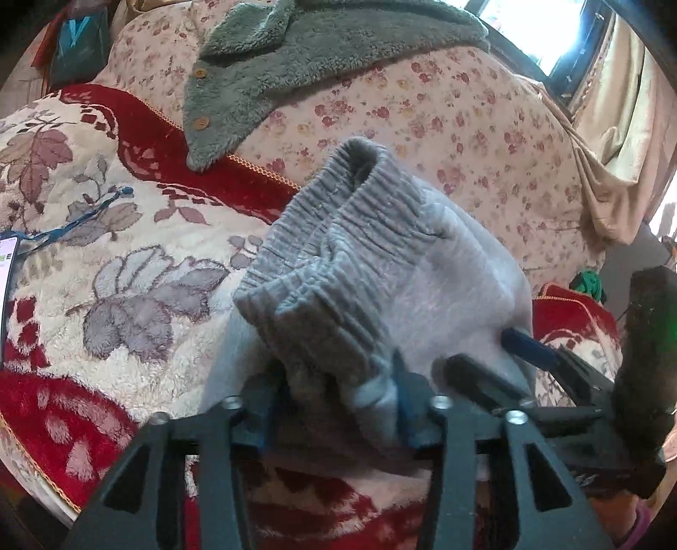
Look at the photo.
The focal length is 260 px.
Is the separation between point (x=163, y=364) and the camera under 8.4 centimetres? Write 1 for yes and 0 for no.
0

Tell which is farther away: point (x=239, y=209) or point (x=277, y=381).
Point (x=239, y=209) is further away.

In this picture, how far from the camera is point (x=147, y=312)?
Looks like 16.3 centimetres.

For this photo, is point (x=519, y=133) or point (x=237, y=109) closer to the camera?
Point (x=237, y=109) is closer to the camera.

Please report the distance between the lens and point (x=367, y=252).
Roughly 10.6 centimetres from the viewpoint.

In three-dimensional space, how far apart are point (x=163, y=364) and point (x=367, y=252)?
About 15.4 centimetres.

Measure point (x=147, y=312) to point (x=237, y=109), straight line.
About 35.6 centimetres apart.

